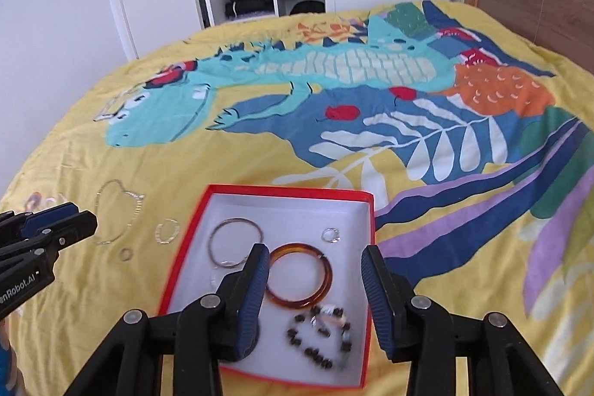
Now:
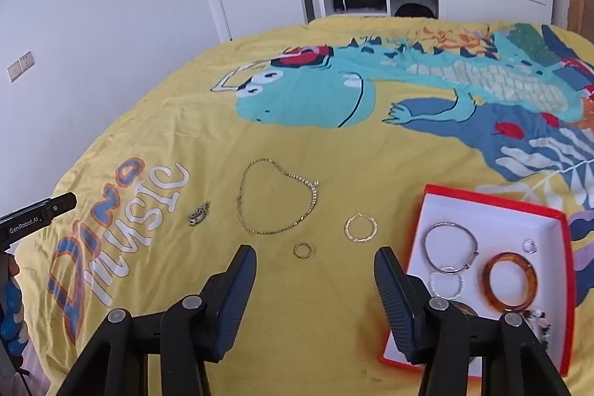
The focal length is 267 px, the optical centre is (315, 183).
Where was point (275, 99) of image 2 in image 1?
[135, 122]
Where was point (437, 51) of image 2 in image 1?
[297, 46]
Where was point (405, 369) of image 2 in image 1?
hidden
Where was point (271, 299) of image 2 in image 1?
[103, 295]
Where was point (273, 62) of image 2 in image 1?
[146, 84]
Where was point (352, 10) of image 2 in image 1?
[242, 15]
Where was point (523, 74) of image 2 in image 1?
[389, 53]
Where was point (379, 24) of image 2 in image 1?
[256, 28]
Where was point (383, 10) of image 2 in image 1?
[272, 11]
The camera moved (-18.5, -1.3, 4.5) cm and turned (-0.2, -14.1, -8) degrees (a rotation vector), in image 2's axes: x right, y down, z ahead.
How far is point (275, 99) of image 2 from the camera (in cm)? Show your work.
Match in image 1: (135, 122)
Lens distortion: too large to triangulate
Depth by eye ≈ 57.4 cm
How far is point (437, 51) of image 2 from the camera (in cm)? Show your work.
Match in image 1: (297, 46)
Lens distortion: too large to triangulate
Depth by eye ≈ 67.2 cm
